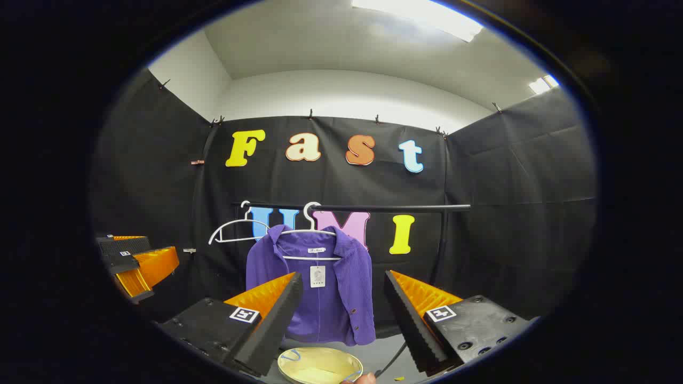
Input: Report the depth value at the spot at pixel (x=360, y=160). Report lengths in mm. No need to be exact.
Output: 1086 mm
Input: What's the distance to the spot at pixel (x=282, y=74) from the camera position? Report lengths in mm. No need to be exact.
Output: 1417 mm
Input: What's the range from the camera to the spot at pixel (x=386, y=137)? Report lengths in mm. No need to be exact.
Output: 1130 mm
Input: Tell which is farther away: the spot at pixel (x=411, y=145) or the spot at pixel (x=249, y=271).
Output: The spot at pixel (x=411, y=145)
Input: Need the closer of the spot at pixel (x=472, y=172) and the spot at pixel (x=362, y=264) to the camera.
Output: The spot at pixel (x=362, y=264)
